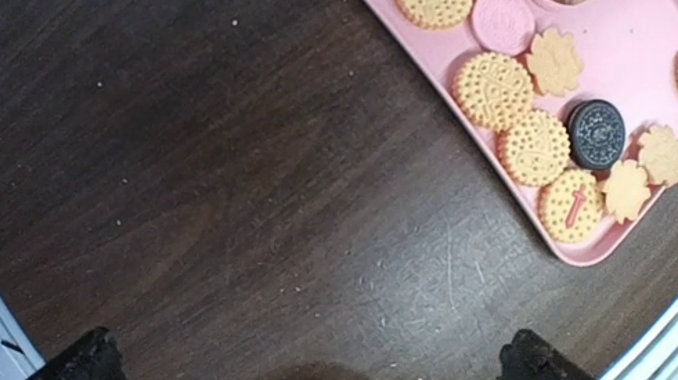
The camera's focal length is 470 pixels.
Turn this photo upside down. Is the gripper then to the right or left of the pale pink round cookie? right
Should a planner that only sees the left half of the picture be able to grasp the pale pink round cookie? no
